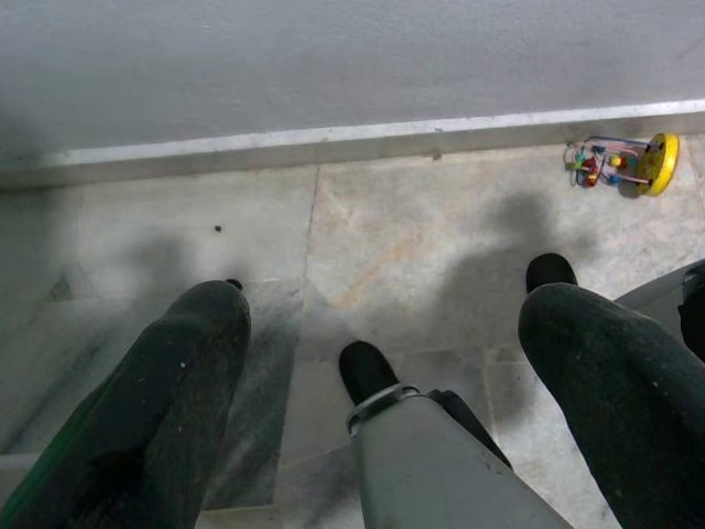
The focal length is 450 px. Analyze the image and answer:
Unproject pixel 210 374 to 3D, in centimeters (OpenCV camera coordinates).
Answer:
(-2.5, 1.9, 7.6)

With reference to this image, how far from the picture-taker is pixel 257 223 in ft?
2.214

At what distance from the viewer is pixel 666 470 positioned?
6.2cm

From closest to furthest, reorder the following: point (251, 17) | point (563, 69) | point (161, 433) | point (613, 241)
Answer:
point (161, 433), point (251, 17), point (563, 69), point (613, 241)

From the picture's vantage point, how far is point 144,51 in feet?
1.256

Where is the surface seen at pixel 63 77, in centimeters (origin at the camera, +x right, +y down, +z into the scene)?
(-27.4, -17.1, 41.6)

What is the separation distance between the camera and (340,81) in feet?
1.490

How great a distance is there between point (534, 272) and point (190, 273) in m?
0.503

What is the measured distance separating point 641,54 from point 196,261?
603 millimetres

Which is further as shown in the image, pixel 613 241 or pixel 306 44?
pixel 613 241

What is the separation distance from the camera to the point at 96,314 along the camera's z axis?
677 mm

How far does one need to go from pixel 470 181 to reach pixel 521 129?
10.5 cm

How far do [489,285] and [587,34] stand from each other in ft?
1.107

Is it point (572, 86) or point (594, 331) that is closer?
point (594, 331)

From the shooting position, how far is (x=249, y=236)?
674 mm

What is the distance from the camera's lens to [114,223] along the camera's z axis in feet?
2.252

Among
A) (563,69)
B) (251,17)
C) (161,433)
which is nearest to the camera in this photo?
(161,433)

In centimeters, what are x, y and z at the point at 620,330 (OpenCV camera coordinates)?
(4.3, 1.1, 7.3)

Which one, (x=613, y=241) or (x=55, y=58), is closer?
(x=55, y=58)

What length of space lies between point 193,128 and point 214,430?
53.1 centimetres

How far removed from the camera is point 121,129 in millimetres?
531

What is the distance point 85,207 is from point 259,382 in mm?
382

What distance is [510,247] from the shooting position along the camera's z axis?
64.0 centimetres
